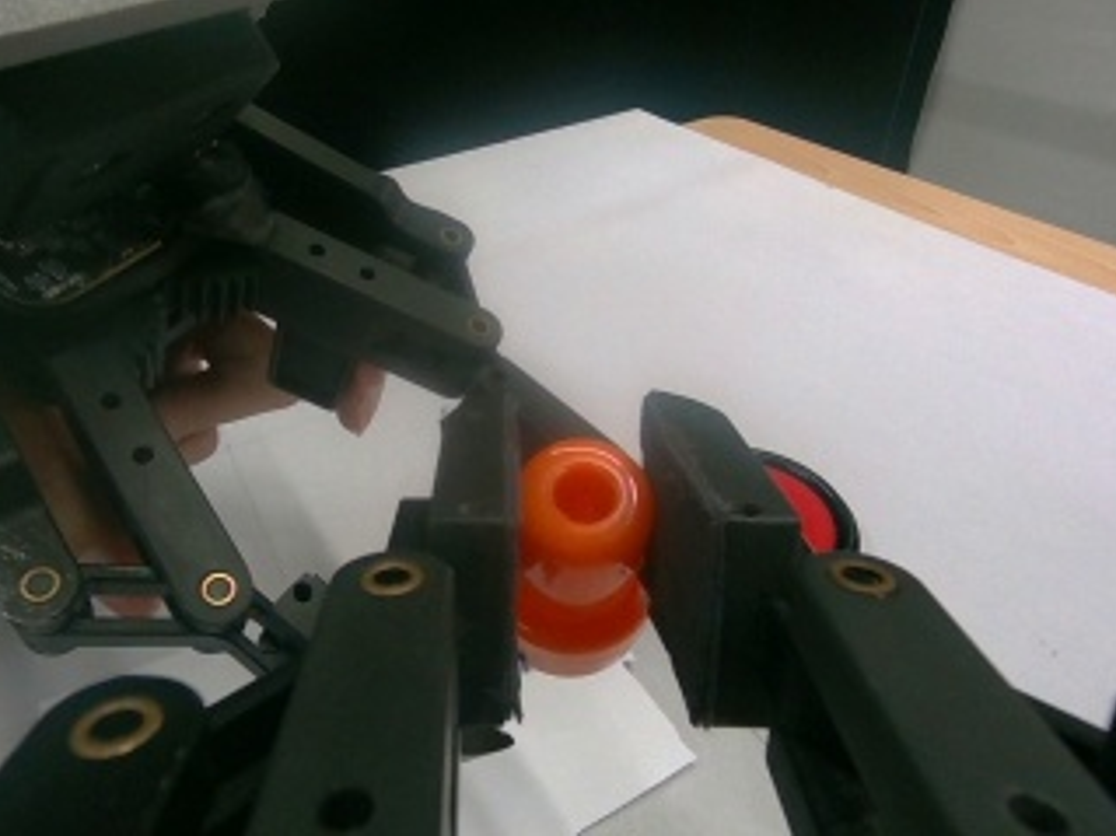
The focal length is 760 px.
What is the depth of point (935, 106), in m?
1.555
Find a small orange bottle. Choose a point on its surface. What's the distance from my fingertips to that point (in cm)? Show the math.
Where the fingertips would meet: at (573, 459), depth ≈ 11.2 cm
Small orange bottle: at (589, 494), depth ≈ 9.4 cm
Ahead = object depth - fingertip depth = 9.4 - 11.2 = -1.8 cm
Right of the fingertips ≈ 0.1 cm
Down from the fingertips ≈ 0.3 cm
Straight-line distance = √(ahead² + right² + down²) = √((-1.8)² + 0.1² + 0.3²) = 1.8 cm
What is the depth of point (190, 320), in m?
0.141
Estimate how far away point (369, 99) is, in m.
0.630
